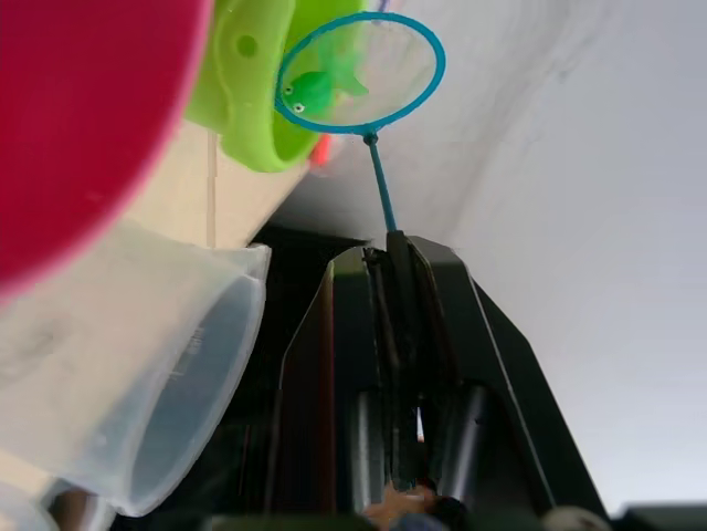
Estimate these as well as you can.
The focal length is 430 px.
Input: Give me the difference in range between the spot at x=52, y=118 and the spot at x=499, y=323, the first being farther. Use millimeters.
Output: 47 millimetres.
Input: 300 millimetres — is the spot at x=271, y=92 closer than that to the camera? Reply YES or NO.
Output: YES
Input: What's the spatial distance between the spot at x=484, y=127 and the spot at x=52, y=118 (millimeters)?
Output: Estimated: 774 millimetres.
